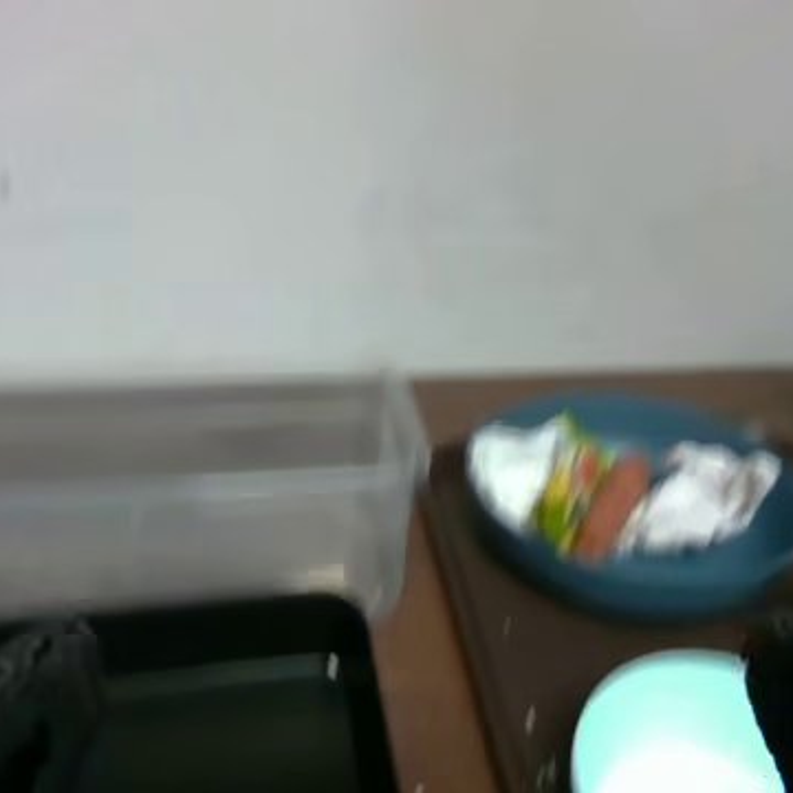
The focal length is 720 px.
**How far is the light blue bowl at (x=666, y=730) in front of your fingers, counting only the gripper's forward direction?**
13.2 cm

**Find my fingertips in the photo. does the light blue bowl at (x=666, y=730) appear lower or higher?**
Lower

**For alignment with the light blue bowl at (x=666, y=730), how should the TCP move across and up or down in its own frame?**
Right by 10.2 cm, then down by 17.9 cm

